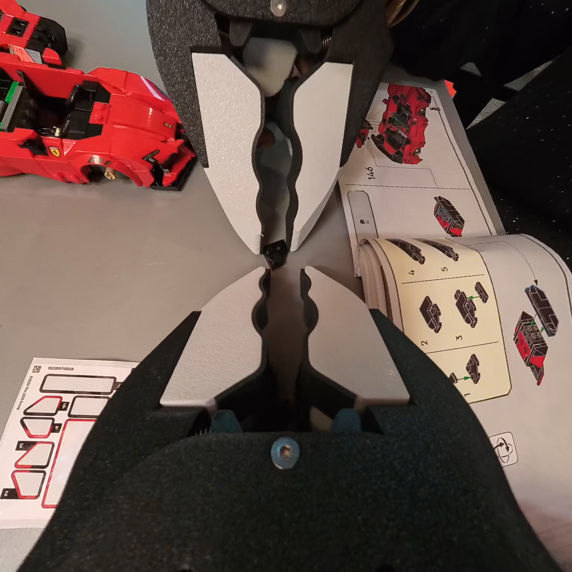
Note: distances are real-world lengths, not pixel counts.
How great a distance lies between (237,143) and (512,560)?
0.469 ft

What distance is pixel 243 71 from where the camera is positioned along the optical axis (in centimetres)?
9.8

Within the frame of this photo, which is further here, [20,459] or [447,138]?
[447,138]

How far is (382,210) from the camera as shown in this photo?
0.180 m

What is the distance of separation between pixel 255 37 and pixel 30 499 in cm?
22.1

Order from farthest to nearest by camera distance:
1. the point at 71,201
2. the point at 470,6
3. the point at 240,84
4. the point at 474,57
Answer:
the point at 474,57, the point at 470,6, the point at 71,201, the point at 240,84

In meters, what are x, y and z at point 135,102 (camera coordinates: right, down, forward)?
(-0.090, -0.110, 0.144)

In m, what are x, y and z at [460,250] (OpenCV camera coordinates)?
(0.107, -0.022, 0.148)

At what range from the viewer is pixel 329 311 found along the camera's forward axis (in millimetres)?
94

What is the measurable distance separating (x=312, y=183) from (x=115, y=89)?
0.442 ft

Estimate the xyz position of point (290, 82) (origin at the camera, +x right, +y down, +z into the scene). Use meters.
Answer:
(0.002, -0.101, 0.118)

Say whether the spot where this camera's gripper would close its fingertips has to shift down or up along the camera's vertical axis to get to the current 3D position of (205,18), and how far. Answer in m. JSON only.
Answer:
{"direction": "up", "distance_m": 0.090}

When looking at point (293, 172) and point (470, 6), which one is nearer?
point (293, 172)

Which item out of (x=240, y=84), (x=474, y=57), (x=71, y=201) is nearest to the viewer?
(x=240, y=84)

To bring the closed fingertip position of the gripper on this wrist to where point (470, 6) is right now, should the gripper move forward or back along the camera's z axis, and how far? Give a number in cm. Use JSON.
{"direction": "forward", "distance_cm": 4.6}

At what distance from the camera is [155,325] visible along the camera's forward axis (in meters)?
0.132

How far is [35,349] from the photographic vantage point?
119mm

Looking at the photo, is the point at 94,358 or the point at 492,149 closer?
the point at 94,358

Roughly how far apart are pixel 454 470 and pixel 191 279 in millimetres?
137

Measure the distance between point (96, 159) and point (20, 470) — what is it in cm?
15.0

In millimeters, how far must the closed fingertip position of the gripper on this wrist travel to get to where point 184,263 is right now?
61

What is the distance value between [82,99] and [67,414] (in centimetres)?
17.3

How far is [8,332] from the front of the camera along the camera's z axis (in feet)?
0.390

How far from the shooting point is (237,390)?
67 mm

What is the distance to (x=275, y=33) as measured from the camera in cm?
10.0

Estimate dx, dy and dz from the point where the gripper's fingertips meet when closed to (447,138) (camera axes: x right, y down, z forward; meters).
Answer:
(0.149, -0.127, 0.077)

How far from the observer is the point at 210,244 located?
0.152 m
